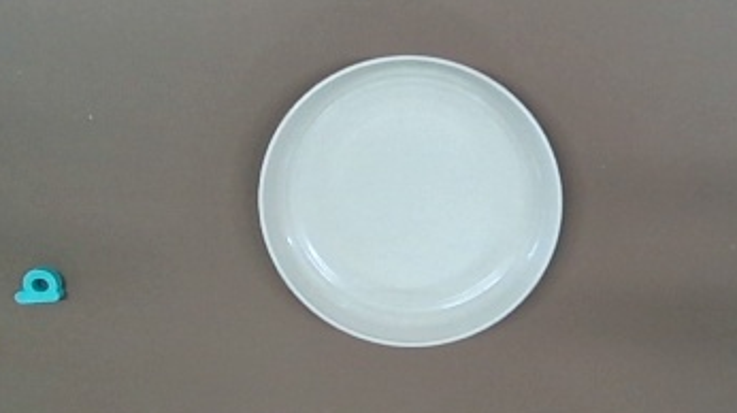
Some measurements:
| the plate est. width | 19.9 cm. |
